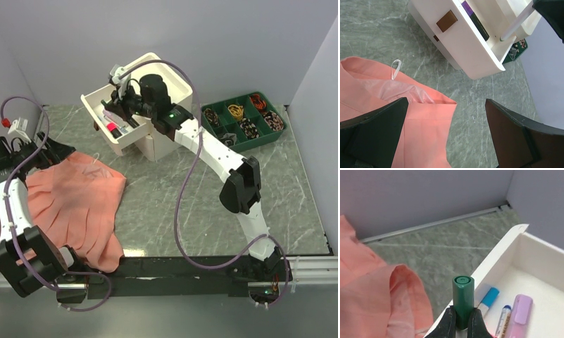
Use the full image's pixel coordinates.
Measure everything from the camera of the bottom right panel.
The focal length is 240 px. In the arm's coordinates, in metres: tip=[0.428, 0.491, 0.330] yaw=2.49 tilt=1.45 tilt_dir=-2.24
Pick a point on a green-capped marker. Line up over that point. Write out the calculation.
Green-capped marker: at (463, 292)
Spot straight below the gripper: (464, 314)
Gap right in the image ≈ -0.002 m
Gap up in the image ≈ 0.001 m
Image right, in the arm's axes = (cos(yaw), sin(yaw)) = (cos(2.49), sin(2.49)) = (-0.795, 0.606)
Image up, in the arm's axes = (-sin(yaw), cos(yaw)) = (-0.606, -0.795)
Move = gap right × image right + gap up × image up = -0.002 × (-0.795, 0.606) + 0.001 × (-0.606, -0.795) = (0.001, -0.002) m
Target = tip + move = (0.428, 0.491) + (0.001, -0.002) = (0.429, 0.489) m
Distance to move = √(0.001² + (-0.002)²) = 0.002 m
Lined up to begin with (within 0.02 m)? 0.002 < 0.02, so yes
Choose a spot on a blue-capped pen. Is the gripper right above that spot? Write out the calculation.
Blue-capped pen: at (488, 297)
Spot straight below the gripper: (464, 314)
Gap right in the image ≈ 0.039 m
Gap up in the image ≈ 0.093 m
Image right, in the arm's axes = (cos(yaw), sin(yaw)) = (cos(2.49), sin(2.49)) = (-0.795, 0.606)
Image up, in the arm's axes = (-sin(yaw), cos(yaw)) = (-0.606, -0.795)
Move = gap right × image right + gap up × image up = 0.039 × (-0.795, 0.606) + 0.093 × (-0.606, -0.795) = (-0.087, -0.050) m
Target = tip + move = (0.428, 0.491) + (-0.087, -0.050) = (0.341, 0.441) m
Distance to move = √((-0.087)² + (-0.050)²) = 0.100 m
Lined up (within 0.02 m)? 0.100 ≥ 0.02, so no
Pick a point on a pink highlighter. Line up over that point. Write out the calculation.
Pink highlighter: at (518, 316)
Spot straight below the gripper: (464, 314)
Gap right in the image ≈ 0.076 m
Gap up in the image ≈ 0.064 m
Image right, in the arm's axes = (cos(yaw), sin(yaw)) = (cos(2.49), sin(2.49)) = (-0.795, 0.606)
Image up, in the arm's axes = (-sin(yaw), cos(yaw)) = (-0.606, -0.795)
Move = gap right × image right + gap up × image up = 0.076 × (-0.795, 0.606) + 0.064 × (-0.606, -0.795) = (-0.099, -0.005) m
Target = tip + move = (0.428, 0.491) + (-0.099, -0.005) = (0.329, 0.486) m
Distance to move = √((-0.099)² + (-0.005)²) = 0.099 m
Lined up to begin with (within 0.02 m)? 0.099 ≥ 0.02, so no
